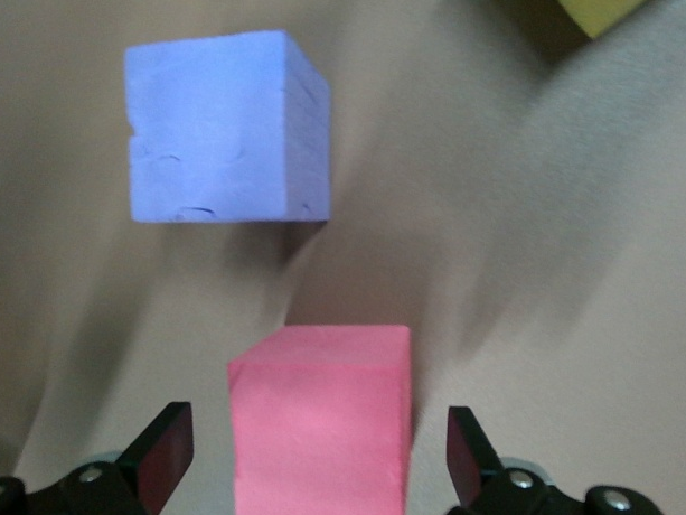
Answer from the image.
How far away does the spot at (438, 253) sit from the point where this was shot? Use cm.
Depth: 18.9 cm.
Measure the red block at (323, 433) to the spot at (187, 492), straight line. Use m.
It comes to 0.126 m.
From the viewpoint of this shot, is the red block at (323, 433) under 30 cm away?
yes
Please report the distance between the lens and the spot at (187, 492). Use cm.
Approximately 22.3 cm.
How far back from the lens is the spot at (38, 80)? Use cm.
22.7 cm.
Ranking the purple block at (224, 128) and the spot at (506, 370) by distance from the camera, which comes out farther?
The spot at (506, 370) sits farther back.
